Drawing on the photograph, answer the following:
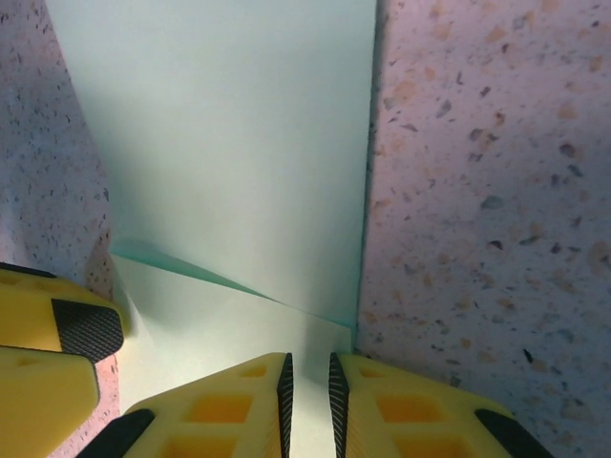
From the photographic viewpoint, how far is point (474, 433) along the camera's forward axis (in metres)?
0.056

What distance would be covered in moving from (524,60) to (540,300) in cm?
4.4

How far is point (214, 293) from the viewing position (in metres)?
0.112

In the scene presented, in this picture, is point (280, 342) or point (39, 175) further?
point (39, 175)

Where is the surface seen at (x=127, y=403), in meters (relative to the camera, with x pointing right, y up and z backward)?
(-0.070, -0.066, -0.144)

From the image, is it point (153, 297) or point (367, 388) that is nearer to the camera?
point (367, 388)

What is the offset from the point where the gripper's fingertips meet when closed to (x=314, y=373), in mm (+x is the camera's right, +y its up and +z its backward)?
(1, -2, -5)

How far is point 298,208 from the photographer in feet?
0.305

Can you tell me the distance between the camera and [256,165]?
9.8 cm

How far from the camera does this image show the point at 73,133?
136 millimetres

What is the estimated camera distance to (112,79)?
122 mm

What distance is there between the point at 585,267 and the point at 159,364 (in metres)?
0.127

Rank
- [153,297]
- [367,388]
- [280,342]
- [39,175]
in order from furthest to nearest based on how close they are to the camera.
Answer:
[39,175]
[153,297]
[280,342]
[367,388]

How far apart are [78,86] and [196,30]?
0.193 ft

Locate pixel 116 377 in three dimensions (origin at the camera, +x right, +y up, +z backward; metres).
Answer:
(-0.074, -0.057, -0.145)

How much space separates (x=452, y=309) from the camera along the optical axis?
0.078m

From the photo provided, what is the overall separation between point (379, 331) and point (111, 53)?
119 millimetres

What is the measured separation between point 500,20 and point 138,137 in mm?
103

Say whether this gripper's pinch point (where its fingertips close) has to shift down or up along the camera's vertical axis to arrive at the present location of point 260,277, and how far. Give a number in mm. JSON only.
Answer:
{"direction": "up", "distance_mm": 22}

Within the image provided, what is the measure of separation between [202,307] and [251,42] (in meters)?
0.077

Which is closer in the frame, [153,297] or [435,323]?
[435,323]

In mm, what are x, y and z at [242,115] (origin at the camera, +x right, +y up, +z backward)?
(-17, 31, -98)

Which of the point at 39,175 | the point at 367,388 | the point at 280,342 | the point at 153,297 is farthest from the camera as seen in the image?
the point at 39,175

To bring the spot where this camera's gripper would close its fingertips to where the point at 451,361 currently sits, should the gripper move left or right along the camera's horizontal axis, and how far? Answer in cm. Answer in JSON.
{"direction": "right", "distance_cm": 3.0}

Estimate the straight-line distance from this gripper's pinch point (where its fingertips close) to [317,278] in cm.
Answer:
2.3

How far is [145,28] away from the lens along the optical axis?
0.111 m

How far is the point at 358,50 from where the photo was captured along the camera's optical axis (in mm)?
81
